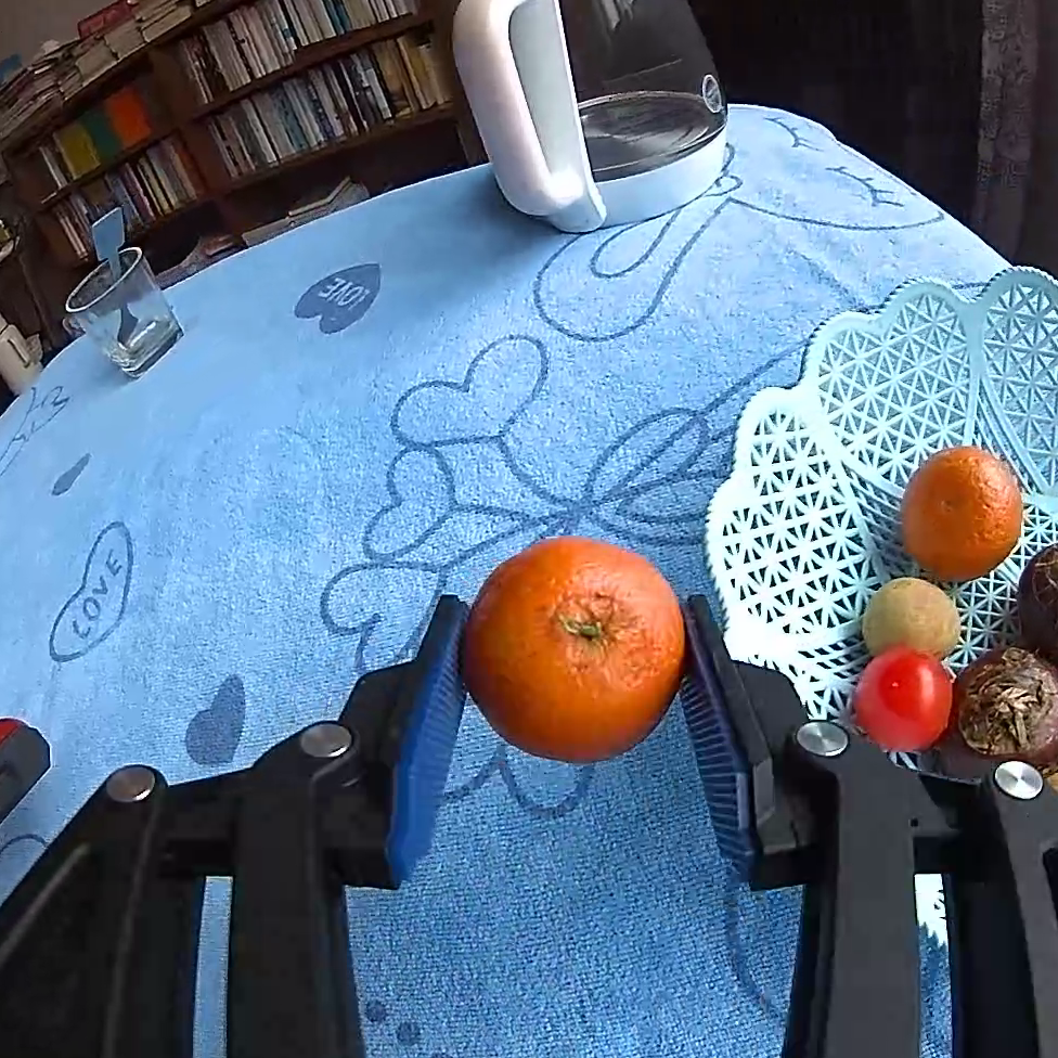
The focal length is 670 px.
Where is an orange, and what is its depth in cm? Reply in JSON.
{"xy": [576, 649], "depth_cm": 9.7}
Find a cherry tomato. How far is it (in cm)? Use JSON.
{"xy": [903, 698], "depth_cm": 13.5}
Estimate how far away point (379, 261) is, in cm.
42.2
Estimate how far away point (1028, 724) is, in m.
0.123
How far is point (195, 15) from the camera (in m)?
1.284
